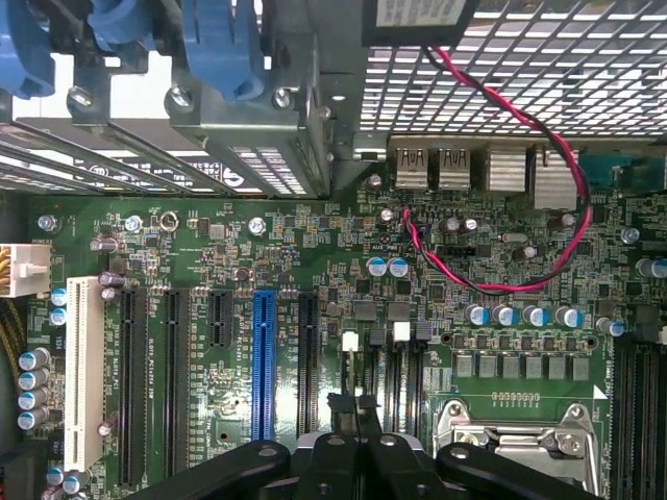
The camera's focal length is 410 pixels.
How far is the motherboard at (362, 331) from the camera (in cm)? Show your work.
Actual size ≈ 27.1 cm
Endpoints: (28, 332), (618, 331)
Size in the image = √((618 − 28)² + (332 − 331)²) = 590 px
Distance = focal length × actual size / size in the image = 410 × 27.1 / 590 = 18.8 cm
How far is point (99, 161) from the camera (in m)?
0.122
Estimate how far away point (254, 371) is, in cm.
18.4
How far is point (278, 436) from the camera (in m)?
0.190
